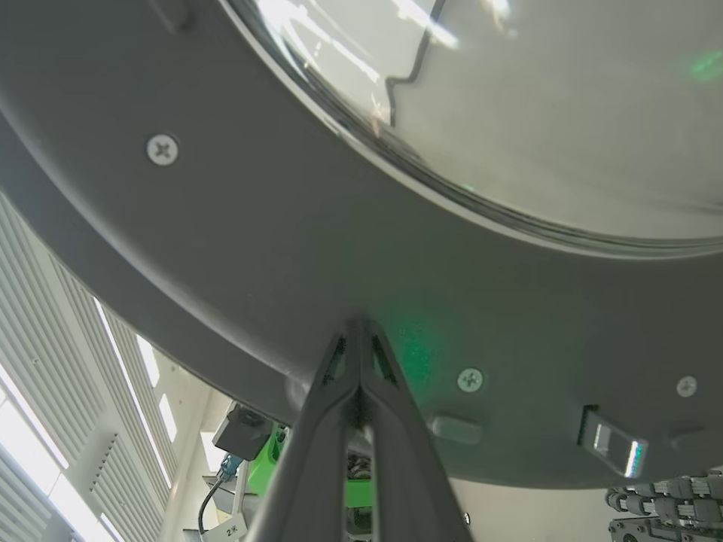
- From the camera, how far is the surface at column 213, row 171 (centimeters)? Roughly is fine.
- Approximately 10 cm
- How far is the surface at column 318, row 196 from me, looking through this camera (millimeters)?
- Approximately 106 mm
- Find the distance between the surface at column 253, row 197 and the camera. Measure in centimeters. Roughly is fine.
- Approximately 10 cm
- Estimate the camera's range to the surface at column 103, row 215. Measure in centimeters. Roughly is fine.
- Approximately 10 cm
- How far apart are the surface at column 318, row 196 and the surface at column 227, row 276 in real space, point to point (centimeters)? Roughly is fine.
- Approximately 4 cm
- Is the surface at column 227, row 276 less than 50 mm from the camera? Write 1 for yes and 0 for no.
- 0
